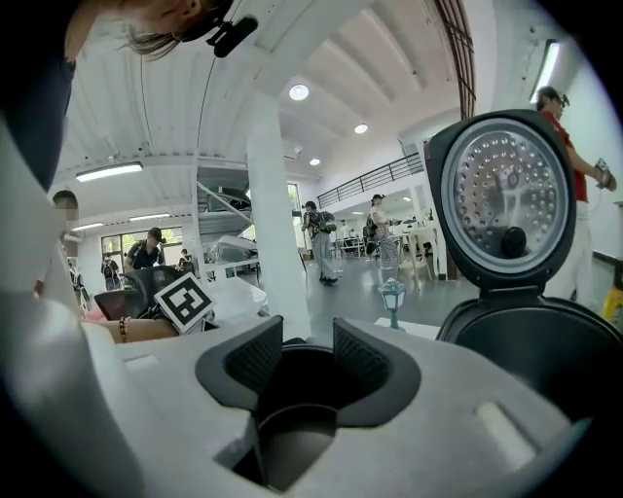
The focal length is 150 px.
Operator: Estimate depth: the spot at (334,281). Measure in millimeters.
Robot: 2806 millimeters
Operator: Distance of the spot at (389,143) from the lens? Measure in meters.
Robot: 4.542 meters
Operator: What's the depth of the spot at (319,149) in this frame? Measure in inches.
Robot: 238.9 inches
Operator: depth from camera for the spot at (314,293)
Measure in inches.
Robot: 95.9 inches
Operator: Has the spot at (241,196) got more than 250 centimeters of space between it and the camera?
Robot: no
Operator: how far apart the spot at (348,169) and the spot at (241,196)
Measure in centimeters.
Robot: 612.9 centimeters
